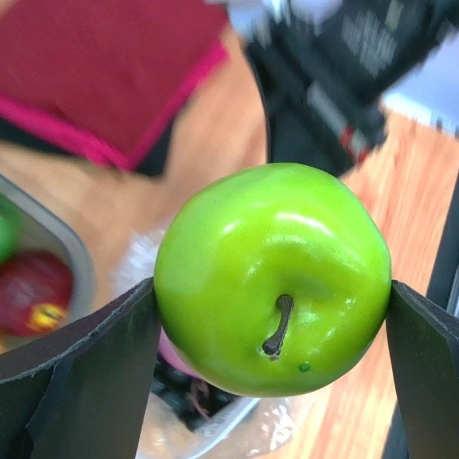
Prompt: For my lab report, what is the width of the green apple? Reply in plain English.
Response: The green apple: about 7.3 cm.

